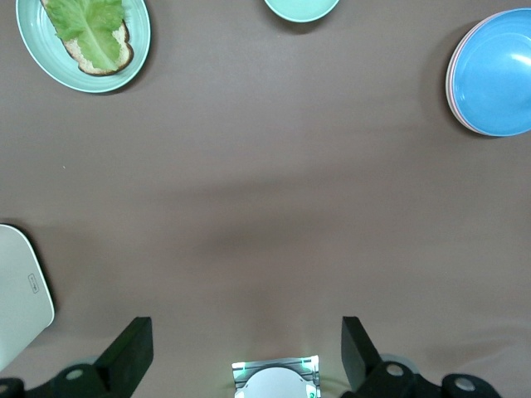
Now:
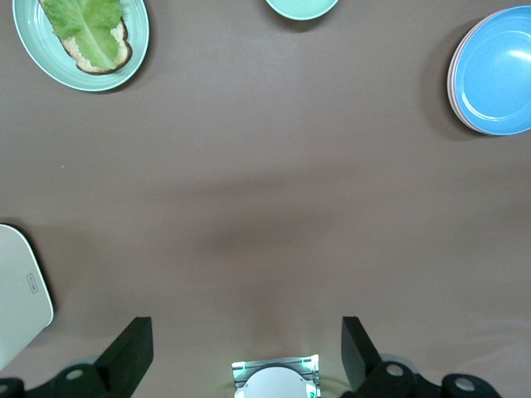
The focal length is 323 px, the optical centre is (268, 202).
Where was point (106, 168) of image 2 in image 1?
[107, 169]
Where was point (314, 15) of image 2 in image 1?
[314, 17]
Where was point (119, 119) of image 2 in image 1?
[121, 120]
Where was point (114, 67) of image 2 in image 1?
[115, 69]
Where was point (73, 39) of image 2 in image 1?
[75, 41]
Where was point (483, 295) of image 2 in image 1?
[482, 296]
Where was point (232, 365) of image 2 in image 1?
[232, 365]
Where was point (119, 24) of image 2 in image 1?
[120, 26]
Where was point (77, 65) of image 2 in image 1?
[79, 66]
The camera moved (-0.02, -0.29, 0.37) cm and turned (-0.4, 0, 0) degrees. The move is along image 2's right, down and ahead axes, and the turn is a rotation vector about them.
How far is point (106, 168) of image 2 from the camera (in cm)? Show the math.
In image 1: (107, 169)
Lens distortion: small
With the camera's turn undone = (107, 169) rotated by (0.4, 0, 0) degrees = (107, 167)
Shift in x = 107 - 106 = 1 px, too small to triangulate
Estimated depth ≈ 57.6 cm
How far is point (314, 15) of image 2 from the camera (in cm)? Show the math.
In image 1: (314, 17)
Lens distortion: small
With the camera's turn undone = (314, 17) rotated by (0.4, 0, 0) degrees = (314, 14)
Shift in y = 14 - 15 = -1 px, too small to triangulate
Estimated depth ≈ 47.4 cm
